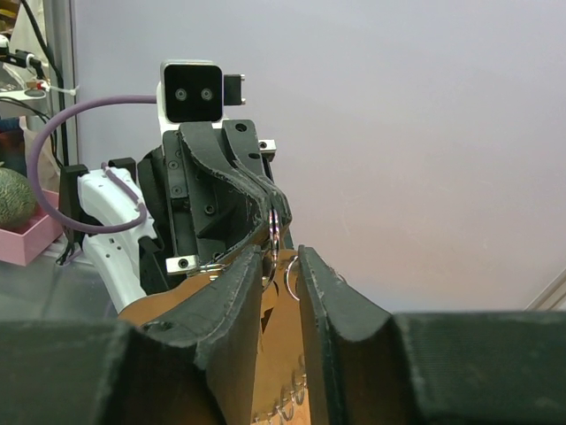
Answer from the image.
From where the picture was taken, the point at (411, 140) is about 643 mm away.
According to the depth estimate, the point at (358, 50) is 564 mm from the camera.
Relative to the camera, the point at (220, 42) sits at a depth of 559 mm.
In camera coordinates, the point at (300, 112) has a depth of 619 mm.
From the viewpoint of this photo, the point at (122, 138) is 646 mm away.
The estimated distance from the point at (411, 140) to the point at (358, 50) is 179 mm.
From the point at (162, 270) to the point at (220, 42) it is 377 mm.
